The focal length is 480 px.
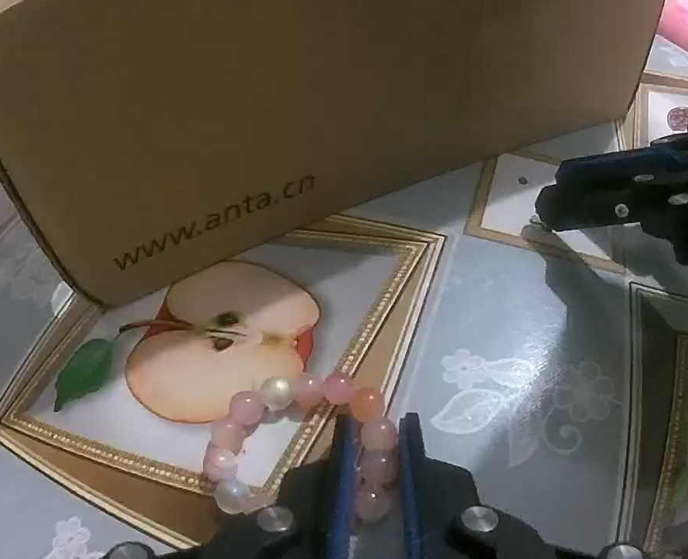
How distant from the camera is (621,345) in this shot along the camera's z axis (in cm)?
14.2

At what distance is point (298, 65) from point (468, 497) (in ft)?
0.407

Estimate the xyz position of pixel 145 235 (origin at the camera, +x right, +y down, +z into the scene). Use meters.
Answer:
(-0.067, -0.016, 0.151)

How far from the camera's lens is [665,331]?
0.144m

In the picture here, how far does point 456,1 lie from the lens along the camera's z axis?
13.7 centimetres

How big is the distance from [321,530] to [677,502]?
0.364 ft

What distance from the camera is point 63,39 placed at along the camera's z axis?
0.092 m

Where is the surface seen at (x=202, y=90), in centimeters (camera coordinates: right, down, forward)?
(-4.1, -5.4, 12.4)

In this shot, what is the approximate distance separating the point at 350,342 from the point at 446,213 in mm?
71

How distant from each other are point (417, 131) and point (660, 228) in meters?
0.096

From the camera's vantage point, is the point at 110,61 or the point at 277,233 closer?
the point at 110,61

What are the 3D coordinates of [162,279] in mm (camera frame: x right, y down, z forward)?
(-67, -1, 168)

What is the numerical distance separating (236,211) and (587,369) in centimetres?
13.0

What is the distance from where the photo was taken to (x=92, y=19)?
9.3 cm

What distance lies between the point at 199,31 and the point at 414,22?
69 millimetres

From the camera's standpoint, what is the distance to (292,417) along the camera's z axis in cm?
13.6

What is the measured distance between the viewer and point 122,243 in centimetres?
14.8

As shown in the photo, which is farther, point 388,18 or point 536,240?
point 536,240

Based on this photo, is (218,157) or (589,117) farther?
(589,117)

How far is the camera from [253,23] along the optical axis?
0.116 meters

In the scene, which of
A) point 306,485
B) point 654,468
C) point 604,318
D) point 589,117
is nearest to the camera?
point 306,485

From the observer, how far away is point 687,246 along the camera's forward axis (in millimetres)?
106

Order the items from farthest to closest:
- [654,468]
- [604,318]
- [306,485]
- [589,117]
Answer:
1. [589,117]
2. [604,318]
3. [654,468]
4. [306,485]
